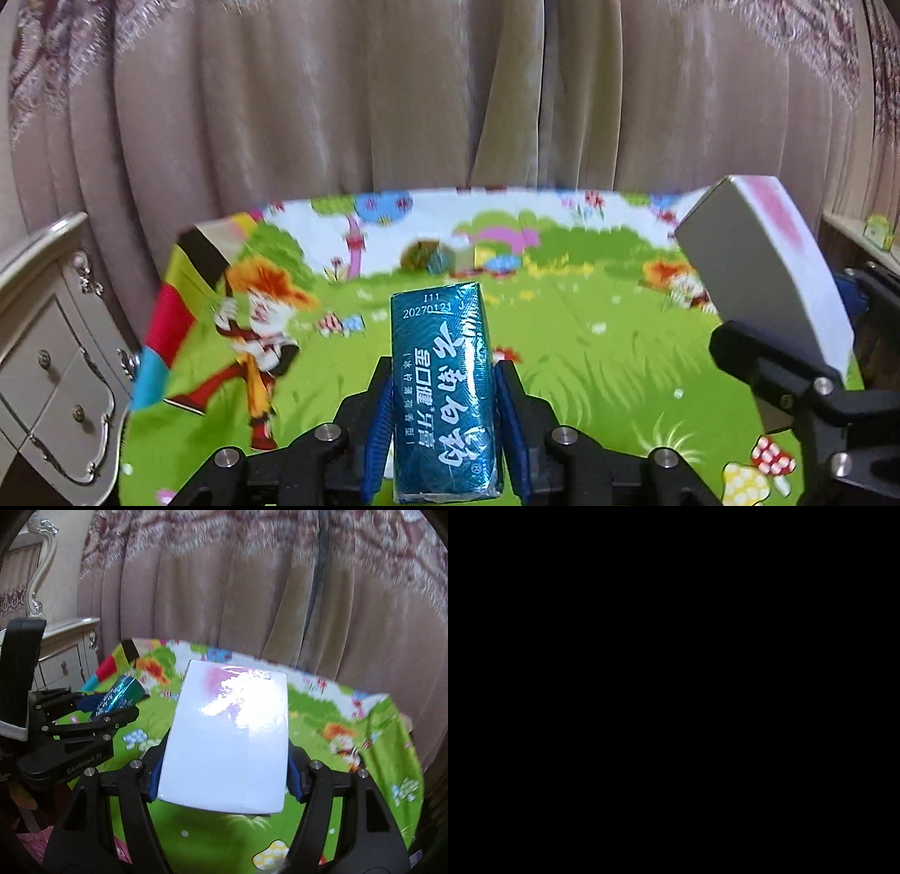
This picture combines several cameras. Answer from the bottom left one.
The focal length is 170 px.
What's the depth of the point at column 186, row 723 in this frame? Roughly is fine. 0.09 m
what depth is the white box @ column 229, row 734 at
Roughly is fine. 0.09 m
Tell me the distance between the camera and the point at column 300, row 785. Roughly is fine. 0.07 m
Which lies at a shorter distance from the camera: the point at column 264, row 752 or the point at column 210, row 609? The point at column 264, row 752
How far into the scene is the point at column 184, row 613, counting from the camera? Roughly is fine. 0.62 m
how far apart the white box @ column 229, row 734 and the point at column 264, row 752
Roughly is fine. 0.02 m
